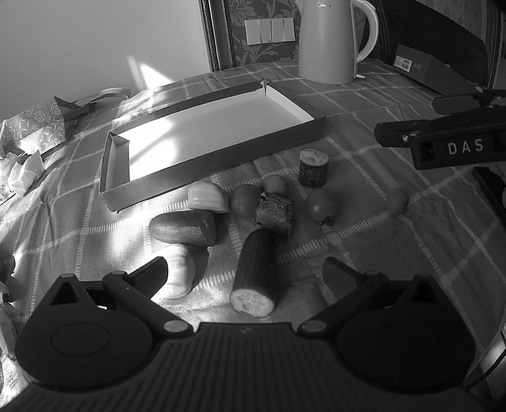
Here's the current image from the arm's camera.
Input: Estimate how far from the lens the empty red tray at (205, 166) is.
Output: 0.28 m
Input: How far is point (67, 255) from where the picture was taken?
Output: 0.22 m
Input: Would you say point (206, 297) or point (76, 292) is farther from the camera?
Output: point (206, 297)
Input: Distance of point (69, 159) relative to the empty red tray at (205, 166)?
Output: 0.33 m
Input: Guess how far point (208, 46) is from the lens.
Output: 0.60 m
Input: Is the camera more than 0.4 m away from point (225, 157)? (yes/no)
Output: no
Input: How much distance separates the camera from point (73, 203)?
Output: 0.28 m
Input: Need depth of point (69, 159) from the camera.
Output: 0.38 m
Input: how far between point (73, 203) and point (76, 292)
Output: 0.29 m
